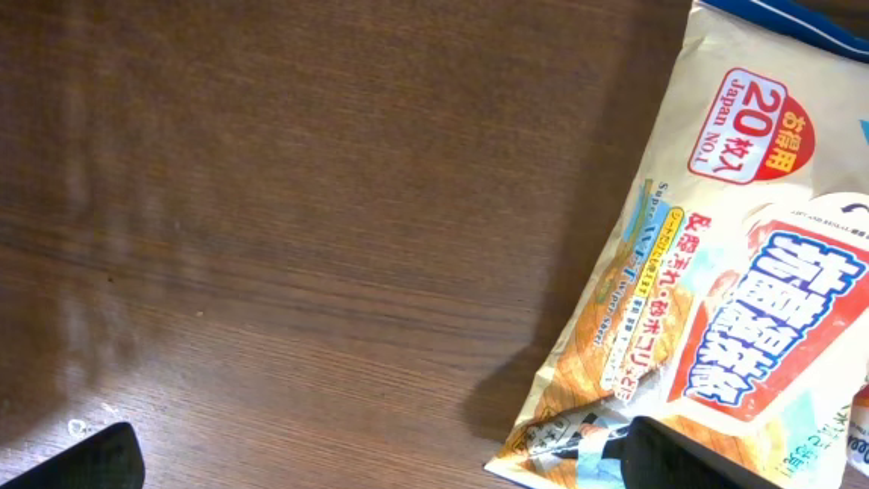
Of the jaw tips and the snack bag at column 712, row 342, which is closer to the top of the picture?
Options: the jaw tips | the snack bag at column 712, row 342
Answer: the snack bag at column 712, row 342
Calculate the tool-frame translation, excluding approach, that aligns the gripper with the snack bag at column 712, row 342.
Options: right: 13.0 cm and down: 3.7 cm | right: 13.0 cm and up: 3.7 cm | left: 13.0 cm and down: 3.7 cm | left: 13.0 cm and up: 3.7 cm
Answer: right: 13.0 cm and down: 3.7 cm
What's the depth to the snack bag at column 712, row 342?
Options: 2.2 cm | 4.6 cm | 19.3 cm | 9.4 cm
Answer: 19.3 cm
